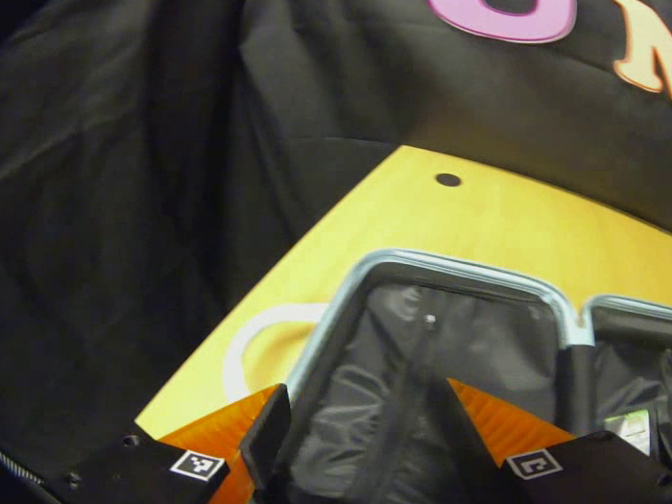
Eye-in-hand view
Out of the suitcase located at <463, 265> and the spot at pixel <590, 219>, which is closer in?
the suitcase located at <463, 265>
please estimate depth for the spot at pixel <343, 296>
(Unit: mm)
about 264 mm
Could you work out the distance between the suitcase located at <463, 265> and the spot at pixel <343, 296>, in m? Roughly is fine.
about 0.12 m
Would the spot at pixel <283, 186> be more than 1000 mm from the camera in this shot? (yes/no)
no
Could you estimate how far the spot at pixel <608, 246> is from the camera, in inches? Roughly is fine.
about 15 in
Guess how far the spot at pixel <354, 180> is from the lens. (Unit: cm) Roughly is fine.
about 76 cm
